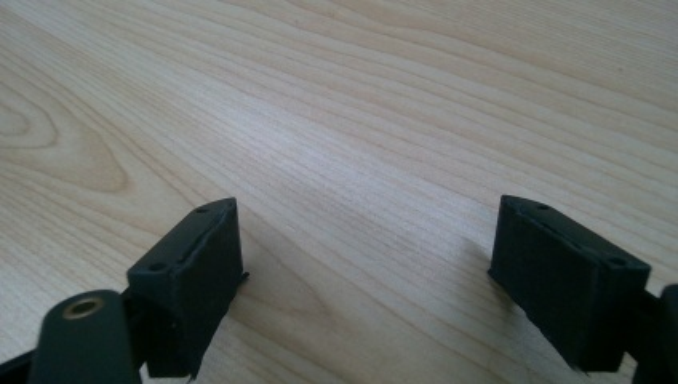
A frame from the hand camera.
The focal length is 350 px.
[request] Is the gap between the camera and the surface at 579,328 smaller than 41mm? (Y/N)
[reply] N
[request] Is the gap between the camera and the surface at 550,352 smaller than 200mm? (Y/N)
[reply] Y
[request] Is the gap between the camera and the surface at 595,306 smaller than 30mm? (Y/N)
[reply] N
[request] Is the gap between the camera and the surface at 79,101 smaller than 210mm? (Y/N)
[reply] Y
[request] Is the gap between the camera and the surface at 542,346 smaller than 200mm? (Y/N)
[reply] Y
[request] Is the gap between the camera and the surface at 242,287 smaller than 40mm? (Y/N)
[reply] N
